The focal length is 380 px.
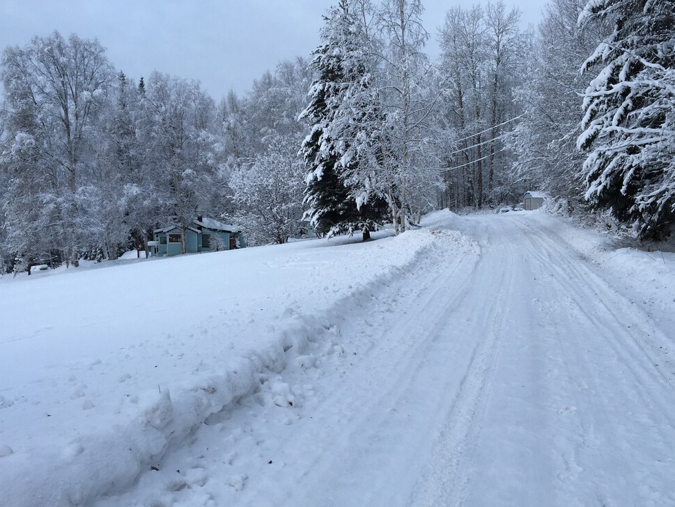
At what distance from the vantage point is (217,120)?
1682 inches

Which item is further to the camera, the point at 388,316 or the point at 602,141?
the point at 602,141

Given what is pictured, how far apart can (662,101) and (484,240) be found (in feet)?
26.2

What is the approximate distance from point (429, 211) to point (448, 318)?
29941 mm

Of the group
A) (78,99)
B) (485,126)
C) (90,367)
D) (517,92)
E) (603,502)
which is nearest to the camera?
(603,502)

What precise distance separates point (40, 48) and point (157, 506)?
2994 cm

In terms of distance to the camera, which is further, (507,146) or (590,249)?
(507,146)

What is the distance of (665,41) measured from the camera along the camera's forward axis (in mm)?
8505

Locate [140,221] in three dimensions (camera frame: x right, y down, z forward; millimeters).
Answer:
(-15158, -2493, 31278)

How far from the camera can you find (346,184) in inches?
590

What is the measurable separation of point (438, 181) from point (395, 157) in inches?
143

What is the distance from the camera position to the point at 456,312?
608cm

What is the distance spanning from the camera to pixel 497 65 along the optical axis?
33.5 meters

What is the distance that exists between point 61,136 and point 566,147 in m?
28.3

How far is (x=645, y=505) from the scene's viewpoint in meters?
2.23

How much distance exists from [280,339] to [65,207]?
24.3 m

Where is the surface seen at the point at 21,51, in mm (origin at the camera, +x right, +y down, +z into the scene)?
(-17920, -11550, 23632)

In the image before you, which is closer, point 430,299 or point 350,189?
point 430,299

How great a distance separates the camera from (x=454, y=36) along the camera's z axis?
1244 inches

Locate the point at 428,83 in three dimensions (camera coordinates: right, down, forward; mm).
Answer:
(3508, -6428, 14364)

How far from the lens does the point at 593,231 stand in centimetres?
1389

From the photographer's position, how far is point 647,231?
9.27 m

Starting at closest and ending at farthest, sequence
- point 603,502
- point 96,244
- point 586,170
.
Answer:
point 603,502 < point 586,170 < point 96,244
